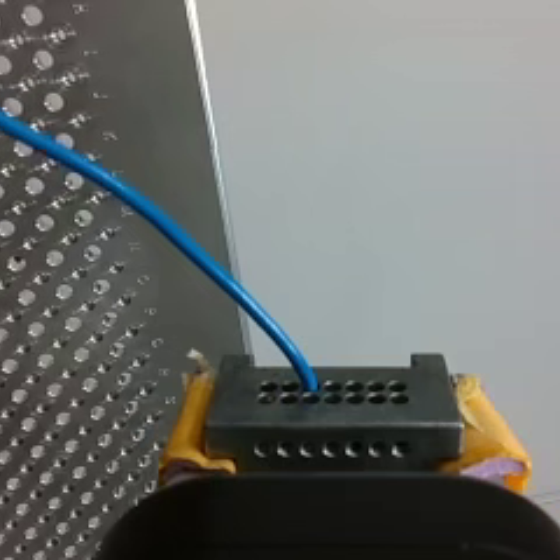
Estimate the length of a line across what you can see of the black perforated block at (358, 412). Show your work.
Physical size ≈ 4.0 cm
Edges: (208, 412), (456, 412)
Apparent size = 456 - 208 = 248 px
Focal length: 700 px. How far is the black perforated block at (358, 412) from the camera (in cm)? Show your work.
Depth = focal length · physical size / apparent size = 700 · 4.0 / 248 = 11.3 cm
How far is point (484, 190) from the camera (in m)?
1.078
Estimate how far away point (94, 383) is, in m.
0.418
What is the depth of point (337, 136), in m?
0.929
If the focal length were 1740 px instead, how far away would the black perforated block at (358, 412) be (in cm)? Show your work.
Depth = focal length · physical size / apparent size = 1740 · 4.0 / 248 = 28.1 cm
